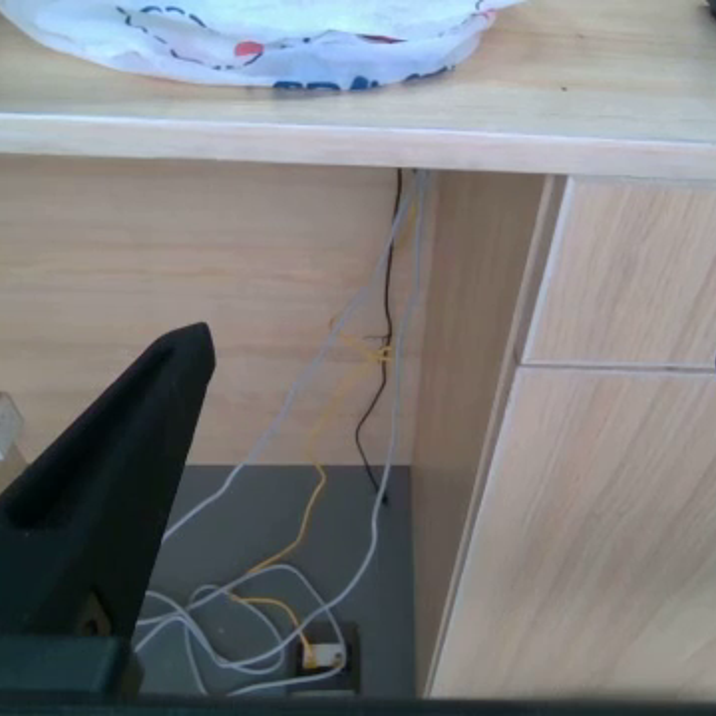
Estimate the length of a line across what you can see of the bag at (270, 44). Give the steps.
True size: about 20.5 cm
Opposite edges: (44, 44), (476, 44)
Size in the image = 476 - 44 = 432 px
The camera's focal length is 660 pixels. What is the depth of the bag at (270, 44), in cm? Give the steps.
Distance = focal length * true size / size in the image = 660 * 20.5 / 432 = 31.3 cm
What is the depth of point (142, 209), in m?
0.847
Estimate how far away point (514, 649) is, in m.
0.714
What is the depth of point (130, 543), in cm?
9.2
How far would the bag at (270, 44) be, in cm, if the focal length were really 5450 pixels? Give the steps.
Distance = focal length * true size / size in the image = 5450 * 20.5 / 432 = 258.6 cm
